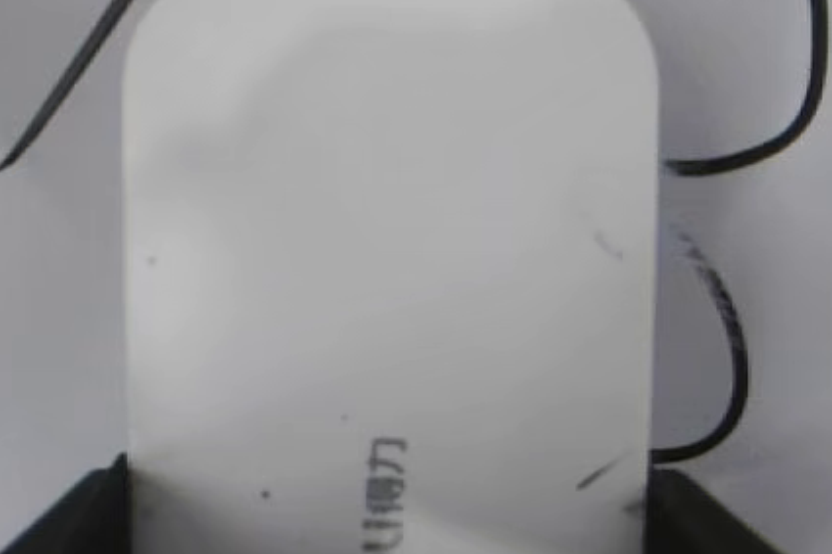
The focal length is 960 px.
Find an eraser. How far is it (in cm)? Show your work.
Location: (388, 249)
Edge pixels: (128, 394), (650, 394)
Size in pixels = 650 - 128 = 522 px
True size ≈ 6.1 cm
Depth = focal length · true size / size in pixels = 960 · 6.1 / 522 = 11.2 cm
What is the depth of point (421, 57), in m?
0.109
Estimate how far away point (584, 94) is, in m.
0.109
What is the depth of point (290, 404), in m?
0.112
